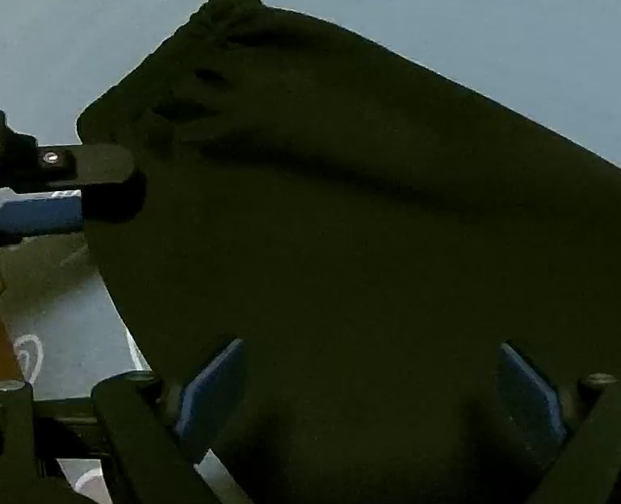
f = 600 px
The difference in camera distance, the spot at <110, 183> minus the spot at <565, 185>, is 54 mm.
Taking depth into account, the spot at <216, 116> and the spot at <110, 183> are 58 mm apart.
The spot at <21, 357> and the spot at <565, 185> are 269 mm apart.
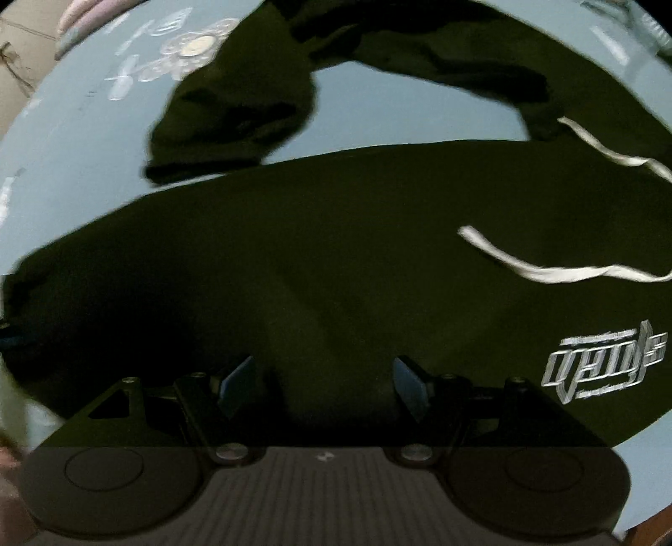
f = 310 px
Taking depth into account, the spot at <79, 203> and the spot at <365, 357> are 320 mm apart.
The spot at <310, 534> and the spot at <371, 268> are 157 mm apart.
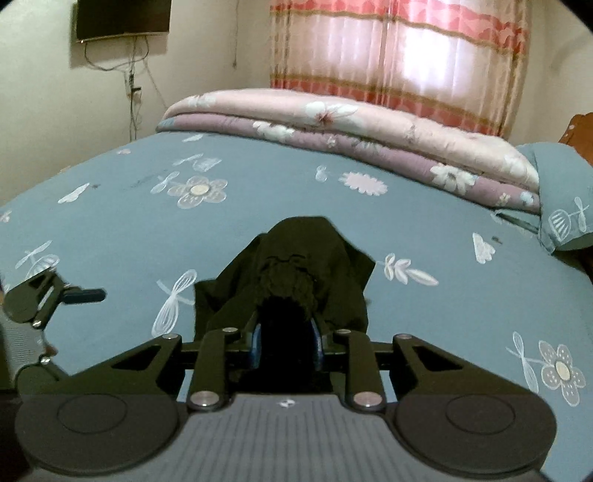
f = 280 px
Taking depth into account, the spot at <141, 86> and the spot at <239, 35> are 1175 mm apart.
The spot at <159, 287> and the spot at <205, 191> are 343 mm apart.
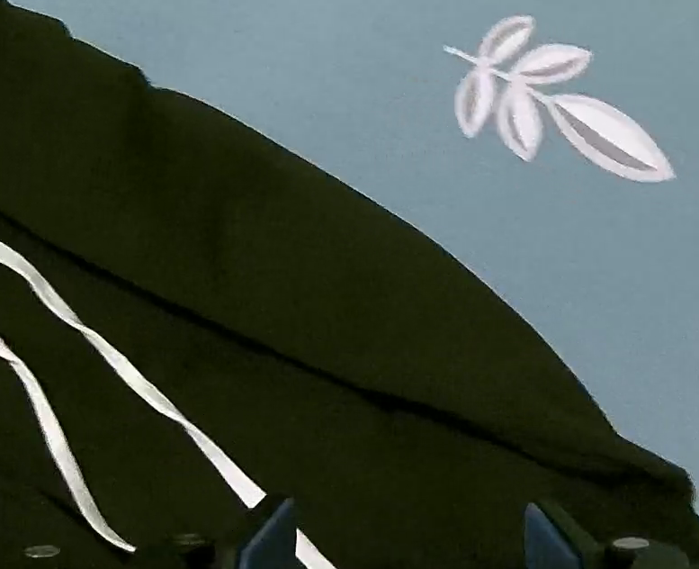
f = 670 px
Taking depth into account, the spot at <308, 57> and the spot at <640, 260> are 182 mm apart.
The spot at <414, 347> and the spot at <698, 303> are 127 mm apart.
